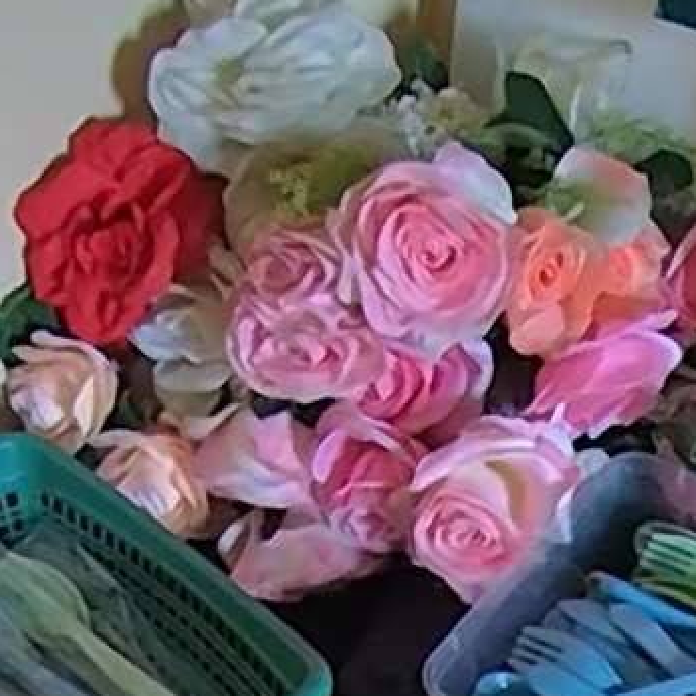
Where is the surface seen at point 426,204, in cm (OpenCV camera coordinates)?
(3.4, -6.2, 53.0)

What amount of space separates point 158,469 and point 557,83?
29.5 centimetres

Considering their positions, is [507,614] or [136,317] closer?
[507,614]

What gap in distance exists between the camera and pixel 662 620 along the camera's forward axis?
551 mm

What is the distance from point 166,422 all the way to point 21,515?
88 millimetres

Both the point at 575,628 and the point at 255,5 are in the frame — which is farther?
the point at 255,5

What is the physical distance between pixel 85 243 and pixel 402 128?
0.582ft

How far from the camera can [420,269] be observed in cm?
53.2

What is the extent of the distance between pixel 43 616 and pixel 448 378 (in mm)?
230

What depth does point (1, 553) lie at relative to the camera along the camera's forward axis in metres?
0.611

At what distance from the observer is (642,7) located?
2.190 feet

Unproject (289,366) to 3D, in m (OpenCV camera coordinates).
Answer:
(-0.027, 0.009, 0.575)

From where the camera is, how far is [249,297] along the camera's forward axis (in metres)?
0.576

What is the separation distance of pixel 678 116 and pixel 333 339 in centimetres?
26.0

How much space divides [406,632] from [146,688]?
0.405ft

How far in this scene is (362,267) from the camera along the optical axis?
533 mm

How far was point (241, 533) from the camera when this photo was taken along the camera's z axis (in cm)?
62.2

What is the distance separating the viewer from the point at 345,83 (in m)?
0.609

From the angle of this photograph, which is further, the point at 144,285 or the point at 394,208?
the point at 144,285

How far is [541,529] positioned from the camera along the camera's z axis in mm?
564

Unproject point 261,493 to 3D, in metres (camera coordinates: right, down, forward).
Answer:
(-0.043, 0.072, 0.599)
